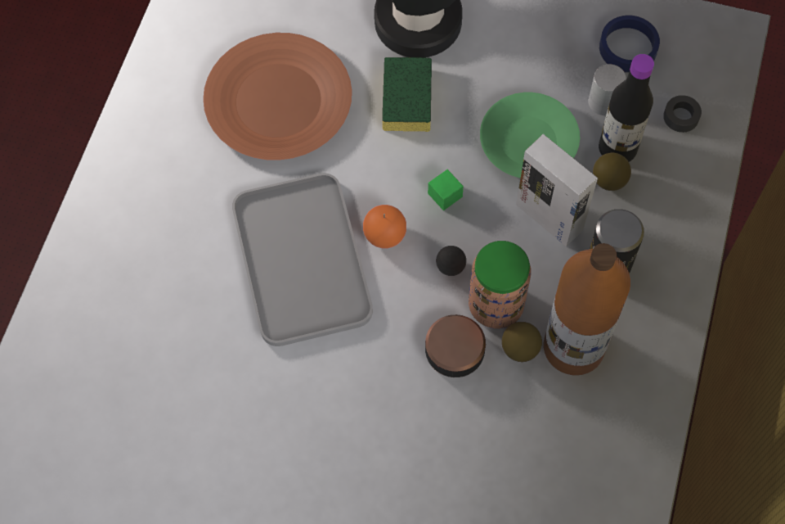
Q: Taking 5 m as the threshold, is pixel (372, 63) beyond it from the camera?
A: no
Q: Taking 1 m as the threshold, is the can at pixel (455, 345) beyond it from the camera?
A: yes
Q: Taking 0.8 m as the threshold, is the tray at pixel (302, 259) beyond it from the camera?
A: yes
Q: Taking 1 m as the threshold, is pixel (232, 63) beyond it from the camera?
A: yes
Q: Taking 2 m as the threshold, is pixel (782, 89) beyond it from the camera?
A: yes
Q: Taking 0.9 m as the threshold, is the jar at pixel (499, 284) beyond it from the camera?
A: yes
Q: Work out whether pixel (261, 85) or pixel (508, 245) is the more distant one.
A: pixel (261, 85)
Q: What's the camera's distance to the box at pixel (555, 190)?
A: 1.8 m
